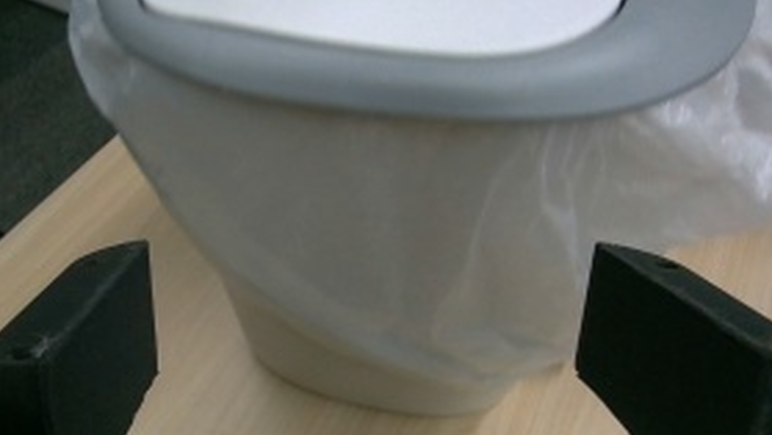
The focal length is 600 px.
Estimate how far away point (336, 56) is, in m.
0.162
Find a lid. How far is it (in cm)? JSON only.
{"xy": [521, 12], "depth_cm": 16.8}
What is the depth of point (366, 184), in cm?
18.3
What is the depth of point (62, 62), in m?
1.720
